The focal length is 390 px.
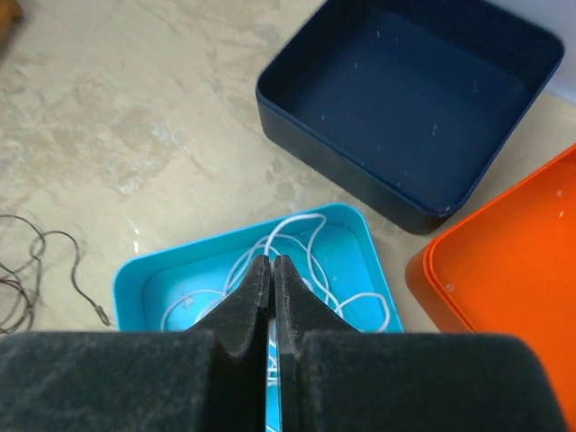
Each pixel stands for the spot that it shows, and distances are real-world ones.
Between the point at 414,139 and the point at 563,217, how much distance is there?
5.31 inches

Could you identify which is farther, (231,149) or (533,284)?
(231,149)

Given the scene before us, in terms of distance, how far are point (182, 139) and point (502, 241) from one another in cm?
29.1

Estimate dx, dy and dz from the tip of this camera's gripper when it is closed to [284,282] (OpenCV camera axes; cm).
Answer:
(0.5, 0.1, -4.0)

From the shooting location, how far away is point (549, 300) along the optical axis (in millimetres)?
303

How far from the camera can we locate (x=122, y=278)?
0.903 ft

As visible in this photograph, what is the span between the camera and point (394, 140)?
35.1cm

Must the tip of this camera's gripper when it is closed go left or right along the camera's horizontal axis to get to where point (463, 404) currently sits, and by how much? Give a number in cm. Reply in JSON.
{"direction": "right", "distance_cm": 2.0}

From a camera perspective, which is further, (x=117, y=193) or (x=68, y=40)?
(x=68, y=40)

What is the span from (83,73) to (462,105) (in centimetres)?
37.3

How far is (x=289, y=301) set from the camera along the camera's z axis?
0.096m

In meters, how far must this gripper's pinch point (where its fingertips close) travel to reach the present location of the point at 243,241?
0.154

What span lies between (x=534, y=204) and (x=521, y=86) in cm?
11.0

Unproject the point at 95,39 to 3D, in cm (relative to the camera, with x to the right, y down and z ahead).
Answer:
(-20.4, -18.7, 40.8)

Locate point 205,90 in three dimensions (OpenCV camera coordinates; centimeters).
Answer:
(-8.1, -12.2, 38.0)

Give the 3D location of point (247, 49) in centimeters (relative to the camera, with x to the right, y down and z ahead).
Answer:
(-4.1, -16.7, 39.3)

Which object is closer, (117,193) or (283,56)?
(283,56)

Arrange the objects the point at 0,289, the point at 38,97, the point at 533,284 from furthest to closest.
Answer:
the point at 38,97 → the point at 0,289 → the point at 533,284

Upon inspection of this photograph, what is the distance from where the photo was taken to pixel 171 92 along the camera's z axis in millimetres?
382

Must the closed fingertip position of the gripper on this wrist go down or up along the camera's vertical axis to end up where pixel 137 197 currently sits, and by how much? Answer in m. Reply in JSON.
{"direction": "up", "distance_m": 0.034}

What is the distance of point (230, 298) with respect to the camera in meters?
0.098

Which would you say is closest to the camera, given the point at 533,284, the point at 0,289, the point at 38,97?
the point at 533,284

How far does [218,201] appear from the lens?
0.344m

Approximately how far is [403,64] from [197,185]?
0.226 meters

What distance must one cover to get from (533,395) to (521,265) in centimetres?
32.7

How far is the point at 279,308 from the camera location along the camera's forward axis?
0.303 feet

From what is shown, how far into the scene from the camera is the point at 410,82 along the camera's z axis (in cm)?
37.0
